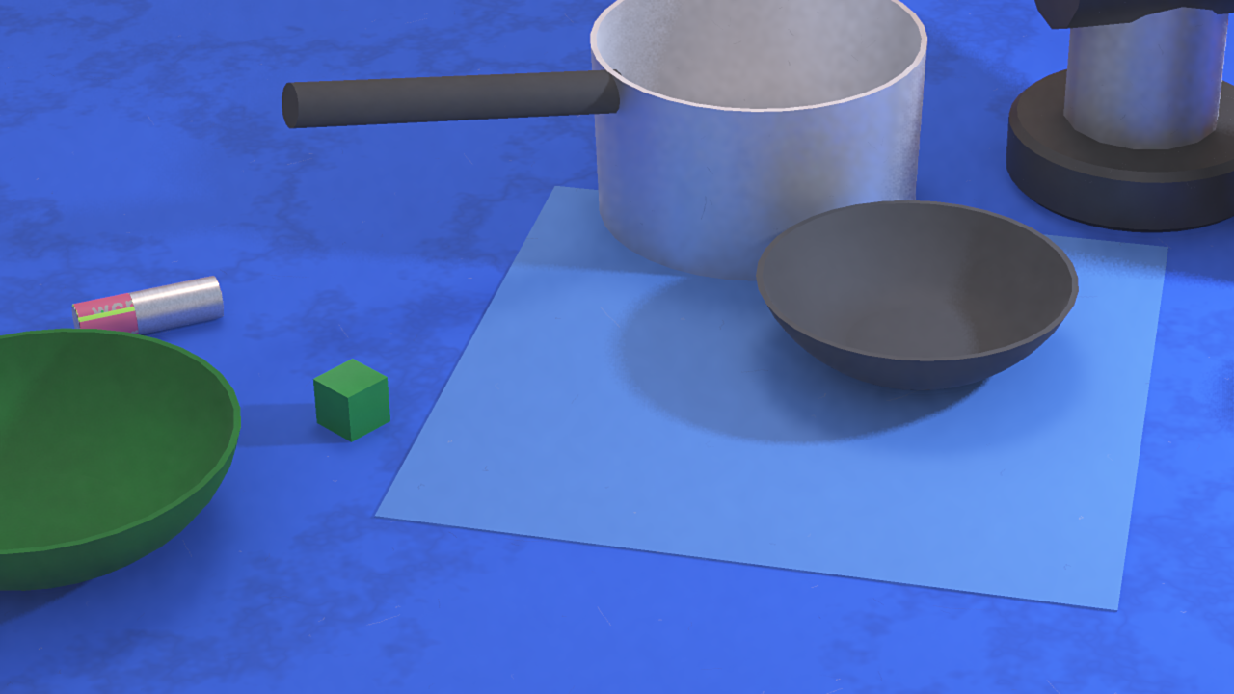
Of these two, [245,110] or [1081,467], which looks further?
[245,110]

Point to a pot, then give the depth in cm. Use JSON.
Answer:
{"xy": [691, 154], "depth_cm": 133.5}

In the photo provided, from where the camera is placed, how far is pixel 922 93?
4.522 ft

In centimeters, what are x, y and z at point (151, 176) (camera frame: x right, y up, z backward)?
(-24.9, 9.1, -147.2)

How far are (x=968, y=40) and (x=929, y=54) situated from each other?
31 millimetres

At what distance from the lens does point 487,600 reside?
1144mm

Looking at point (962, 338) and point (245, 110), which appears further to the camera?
point (245, 110)

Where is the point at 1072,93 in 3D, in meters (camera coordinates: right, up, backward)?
(0.236, 0.131, -1.423)

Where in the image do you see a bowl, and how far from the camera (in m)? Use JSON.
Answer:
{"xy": [917, 291], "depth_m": 1.341}

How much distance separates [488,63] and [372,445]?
401 millimetres

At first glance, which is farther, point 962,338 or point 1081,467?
point 962,338

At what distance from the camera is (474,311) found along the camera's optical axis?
1345 millimetres

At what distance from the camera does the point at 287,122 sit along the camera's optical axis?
128.6 centimetres

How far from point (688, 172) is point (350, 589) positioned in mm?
304

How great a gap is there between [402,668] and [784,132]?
35.7cm

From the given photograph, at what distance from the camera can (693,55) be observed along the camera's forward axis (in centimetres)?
147.3

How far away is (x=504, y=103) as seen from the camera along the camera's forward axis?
132.2cm

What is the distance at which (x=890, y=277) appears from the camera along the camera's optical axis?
1344 mm

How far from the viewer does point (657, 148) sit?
4.411 feet
